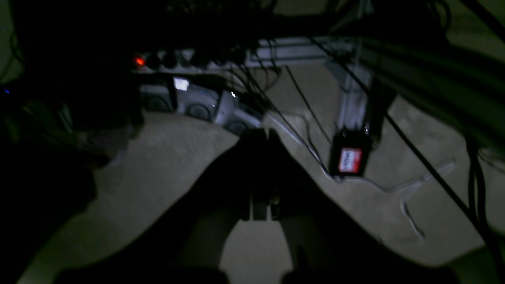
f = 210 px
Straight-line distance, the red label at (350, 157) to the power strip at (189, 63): 19.2 in.
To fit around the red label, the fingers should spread 2.3 in.
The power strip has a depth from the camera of 19.5 in.
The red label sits 23.7 in from the camera.
